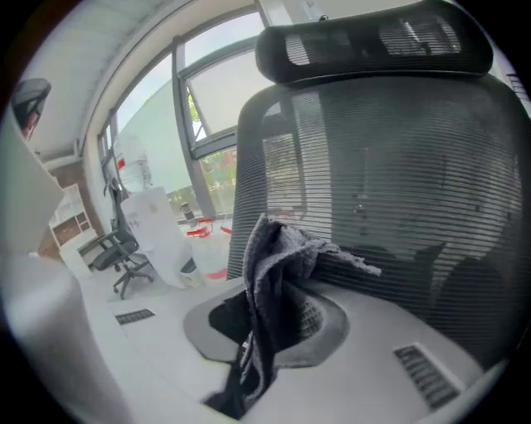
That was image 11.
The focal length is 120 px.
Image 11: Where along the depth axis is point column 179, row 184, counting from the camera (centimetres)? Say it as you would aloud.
one hundred twenty-one centimetres
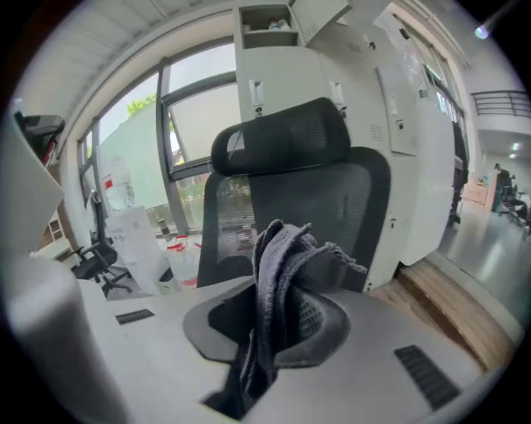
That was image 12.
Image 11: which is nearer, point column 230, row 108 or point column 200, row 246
point column 200, row 246
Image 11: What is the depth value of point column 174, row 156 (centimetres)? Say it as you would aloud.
one hundred eight centimetres
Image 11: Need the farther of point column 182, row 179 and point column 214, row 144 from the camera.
point column 182, row 179
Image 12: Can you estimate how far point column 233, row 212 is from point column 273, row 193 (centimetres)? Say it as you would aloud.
fourteen centimetres
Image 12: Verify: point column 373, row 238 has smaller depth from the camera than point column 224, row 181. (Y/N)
Y
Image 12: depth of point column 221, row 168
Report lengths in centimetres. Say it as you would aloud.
thirty-five centimetres
